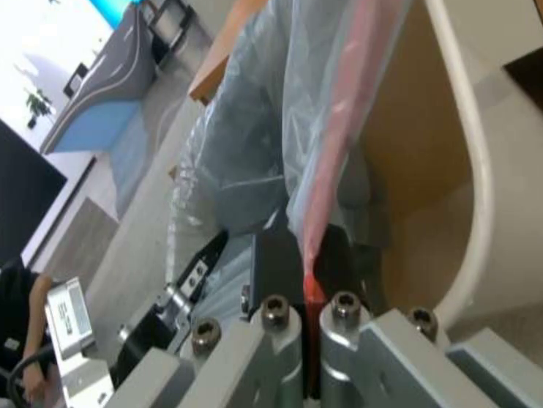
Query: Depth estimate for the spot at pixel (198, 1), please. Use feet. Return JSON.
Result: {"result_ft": 3.6}
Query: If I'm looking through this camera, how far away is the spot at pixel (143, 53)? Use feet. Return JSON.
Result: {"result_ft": 16.1}
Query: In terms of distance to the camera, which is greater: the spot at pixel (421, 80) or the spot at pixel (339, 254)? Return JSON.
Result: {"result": "spot at pixel (421, 80)"}
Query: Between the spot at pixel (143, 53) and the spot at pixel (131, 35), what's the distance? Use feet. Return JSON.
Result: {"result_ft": 0.8}
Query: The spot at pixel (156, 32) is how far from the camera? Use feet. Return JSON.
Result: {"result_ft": 16.7}
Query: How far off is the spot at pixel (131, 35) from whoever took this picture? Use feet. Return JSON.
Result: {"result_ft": 15.6}
